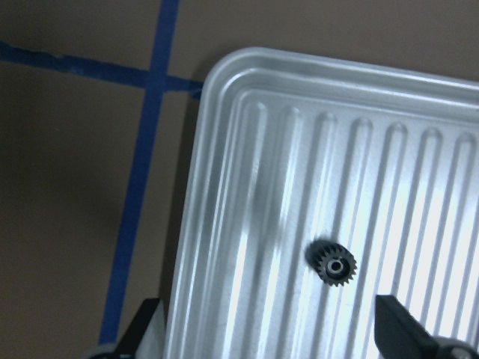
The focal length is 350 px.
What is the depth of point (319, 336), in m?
0.20
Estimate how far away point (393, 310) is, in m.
0.13
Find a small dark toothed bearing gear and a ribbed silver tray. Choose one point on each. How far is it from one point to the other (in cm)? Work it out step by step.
Small dark toothed bearing gear: at (331, 261), depth ≈ 19.1 cm
Ribbed silver tray: at (352, 153), depth ≈ 19.8 cm
Offset in the image plane ≈ 6.1 cm
Depth offset = 19.8 - 19.1 = 0.7 cm
Distance = √(offset in the image plane² + depth offset²) = √(6.1² + 0.7²) = 6.1 cm
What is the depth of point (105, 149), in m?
0.19
